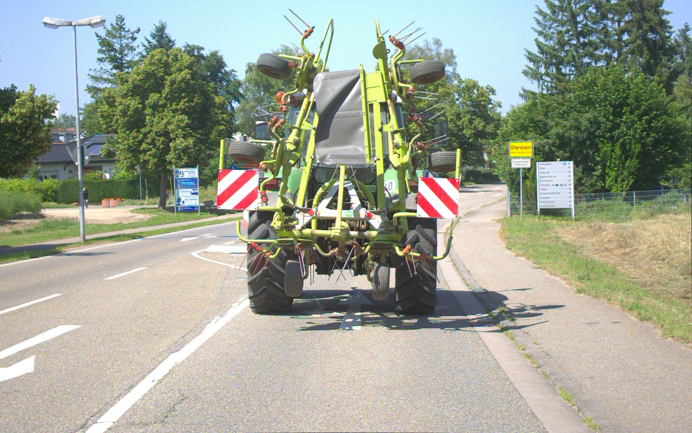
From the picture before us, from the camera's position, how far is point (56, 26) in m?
34.8

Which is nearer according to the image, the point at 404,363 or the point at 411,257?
the point at 404,363

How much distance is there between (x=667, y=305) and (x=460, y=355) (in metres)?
5.01

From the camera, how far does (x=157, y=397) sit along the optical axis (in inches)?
364

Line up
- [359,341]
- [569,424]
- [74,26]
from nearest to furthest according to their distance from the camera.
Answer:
[569,424], [359,341], [74,26]

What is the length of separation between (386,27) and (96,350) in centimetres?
456

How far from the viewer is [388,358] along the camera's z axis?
11482 millimetres

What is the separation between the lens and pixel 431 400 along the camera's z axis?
9231 mm

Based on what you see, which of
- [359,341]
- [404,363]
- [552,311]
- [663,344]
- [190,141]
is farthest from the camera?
[190,141]

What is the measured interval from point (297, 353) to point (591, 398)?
3.50m

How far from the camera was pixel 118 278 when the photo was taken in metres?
21.1

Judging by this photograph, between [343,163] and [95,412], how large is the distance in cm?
461

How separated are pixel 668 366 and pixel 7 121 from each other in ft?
92.2

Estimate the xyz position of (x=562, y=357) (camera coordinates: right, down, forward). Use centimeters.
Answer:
(200, 132, 1131)

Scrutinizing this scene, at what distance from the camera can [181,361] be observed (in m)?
11.2

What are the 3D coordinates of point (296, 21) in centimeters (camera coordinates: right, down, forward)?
(-51, -205, 1337)

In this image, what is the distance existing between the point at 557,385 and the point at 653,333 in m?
3.09

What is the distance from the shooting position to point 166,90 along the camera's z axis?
241ft

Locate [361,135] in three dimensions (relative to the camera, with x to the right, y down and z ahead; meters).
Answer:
(0.18, -0.77, 12.45)

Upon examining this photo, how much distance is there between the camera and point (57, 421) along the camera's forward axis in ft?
27.2

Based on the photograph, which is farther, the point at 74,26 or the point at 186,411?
the point at 74,26

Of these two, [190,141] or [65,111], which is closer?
[65,111]

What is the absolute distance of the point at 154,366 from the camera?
10.9 metres
